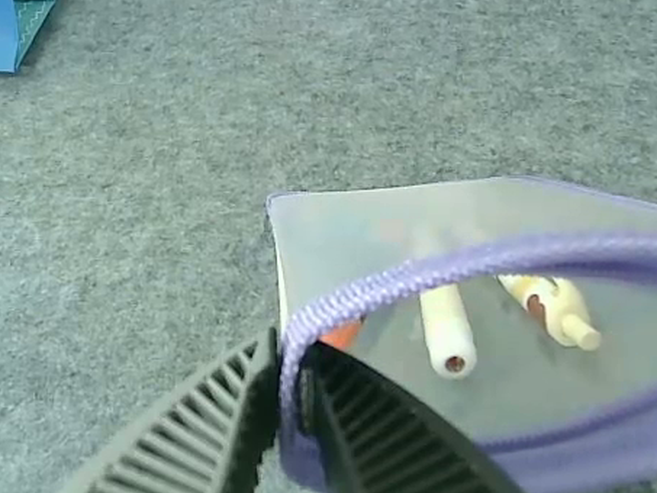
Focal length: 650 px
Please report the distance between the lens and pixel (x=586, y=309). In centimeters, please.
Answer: Around 25.4 cm.
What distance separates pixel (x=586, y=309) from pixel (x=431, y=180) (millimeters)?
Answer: They're about 106 mm apart.
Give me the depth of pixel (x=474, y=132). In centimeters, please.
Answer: The depth is 34.2 cm.
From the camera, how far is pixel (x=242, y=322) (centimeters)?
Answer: The camera is 29.8 cm from pixel (x=242, y=322).
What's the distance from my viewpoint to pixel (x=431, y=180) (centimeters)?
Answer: About 32.9 cm from the camera.
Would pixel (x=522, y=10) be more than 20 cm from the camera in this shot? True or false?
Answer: True.
